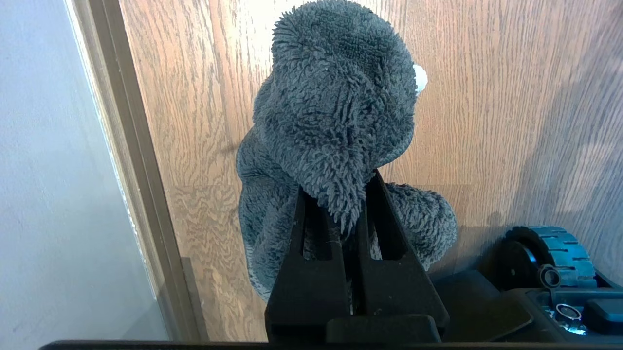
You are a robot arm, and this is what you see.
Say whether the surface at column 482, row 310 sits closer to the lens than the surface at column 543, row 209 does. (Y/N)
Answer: Y
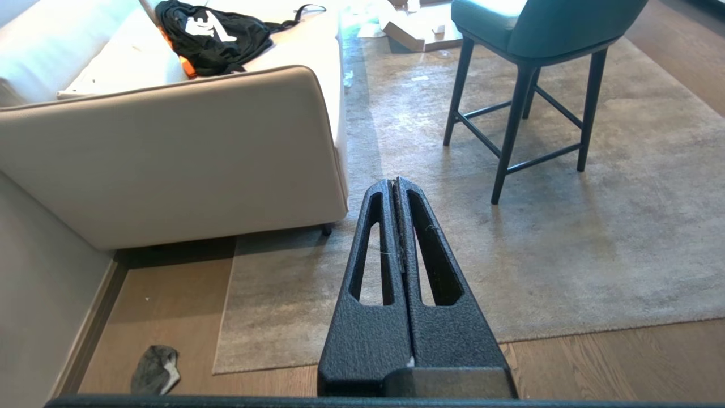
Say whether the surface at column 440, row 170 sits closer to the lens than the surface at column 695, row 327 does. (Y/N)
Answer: N
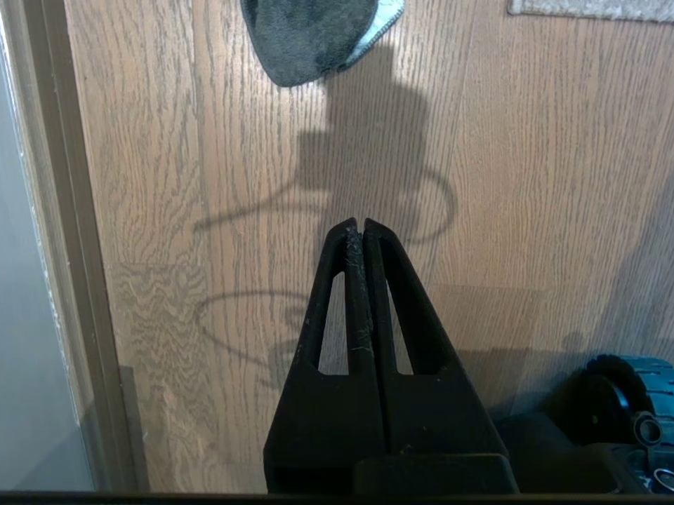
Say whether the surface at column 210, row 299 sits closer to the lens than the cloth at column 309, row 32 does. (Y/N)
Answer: N
